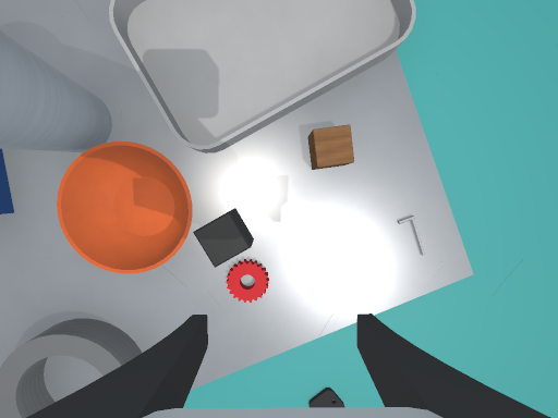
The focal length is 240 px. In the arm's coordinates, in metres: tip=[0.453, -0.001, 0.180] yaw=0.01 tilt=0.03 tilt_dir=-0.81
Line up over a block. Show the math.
Block: pixel (225, 237)
Where the gripper would land: (277, 255)
Gap right in the image ≈ -0.040 m
Gap up in the image ≈ 0.022 m
Image right, in the arm's axes = (cos(yaw), sin(yaw)) = (cos(0.01), sin(0.01)) = (1.000, 0.010)
Image up, in the arm's axes = (-sin(yaw), cos(yaw)) = (-0.010, 1.000)
Move = gap right × image right + gap up × image up = -0.040 × (1.000, 0.010) + 0.022 × (-0.010, 1.000) = (-0.040, 0.022) m
Target = tip + move = (0.453, -0.001) + (-0.040, 0.022) = (0.413, 0.021) m
Distance to move = √((-0.040)² + 0.022²) = 0.046 m
Lined up before moving (within 0.02 m)? 0.046 ≥ 0.02, so no
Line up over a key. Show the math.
Key: pixel (326, 400)
Where the gripper would land: (277, 255)
Gap right in the image ≈ 0.046 m
Gap up in the image ≈ -0.139 m
Image right, in the arm's axes = (cos(yaw), sin(yaw)) = (cos(0.01), sin(0.01)) = (1.000, 0.010)
Image up, in the arm's axes = (-sin(yaw), cos(yaw)) = (-0.010, 1.000)
Move = gap right × image right + gap up × image up = 0.046 × (1.000, 0.010) + (-0.139) × (-0.010, 1.000) = (0.047, -0.139) m
Target = tip + move = (0.453, -0.001) + (0.047, -0.139) = (0.500, -0.140) m
Distance to move = √(0.047² + (-0.139)²) = 0.147 m
Lined up before moving (within 0.02 m)? 0.147 ≥ 0.02, so no
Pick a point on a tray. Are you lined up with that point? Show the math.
Tray: pixel (251, 57)
Where the gripper would land: (277, 255)
Gap right in the image ≈ -0.021 m
Gap up in the image ≈ 0.165 m
Image right, in the arm's axes = (cos(yaw), sin(yaw)) = (cos(0.01), sin(0.01)) = (1.000, 0.010)
Image up, in the arm's axes = (-sin(yaw), cos(yaw)) = (-0.010, 1.000)
Move = gap right × image right + gap up × image up = -0.021 × (1.000, 0.010) + 0.165 × (-0.010, 1.000) = (-0.023, 0.165) m
Target = tip + move = (0.453, -0.001) + (-0.023, 0.165) = (0.430, 0.164) m
Distance to move = √((-0.023)² + 0.165²) = 0.167 m
Lined up (within 0.02 m)? 0.167 ≥ 0.02, so no
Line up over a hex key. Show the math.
Hex key: pixel (415, 232)
Where the gripper would land: (277, 255)
Gap right in the image ≈ 0.121 m
Gap up in the image ≈ 0.020 m
Image right, in the arm's axes = (cos(yaw), sin(yaw)) = (cos(0.01), sin(0.01)) = (1.000, 0.010)
Image up, in the arm's axes = (-sin(yaw), cos(yaw)) = (-0.010, 1.000)
Move = gap right × image right + gap up × image up = 0.121 × (1.000, 0.010) + 0.020 × (-0.010, 1.000) = (0.121, 0.021) m
Target = tip + move = (0.453, -0.001) + (0.121, 0.021) = (0.574, 0.020) m
Distance to move = √(0.121² + 0.021²) = 0.123 m
Lined up before moving (within 0.02 m)? 0.123 ≥ 0.02, so no
